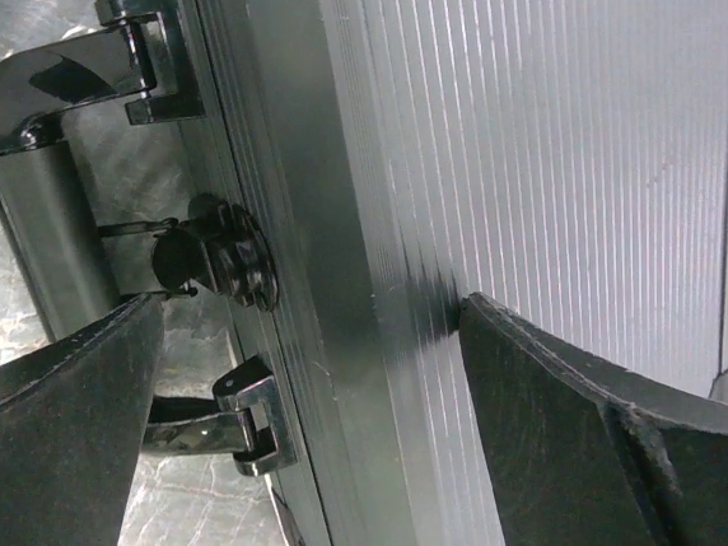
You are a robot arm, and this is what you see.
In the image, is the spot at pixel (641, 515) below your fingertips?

Yes

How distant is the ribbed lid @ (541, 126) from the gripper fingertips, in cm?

Roughly 8.4 centimetres

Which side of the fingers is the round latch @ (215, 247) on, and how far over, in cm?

Left 2.6 centimetres

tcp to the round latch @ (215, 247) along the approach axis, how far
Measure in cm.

Roughly 1.6 centimetres

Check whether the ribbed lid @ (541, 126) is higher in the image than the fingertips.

Yes

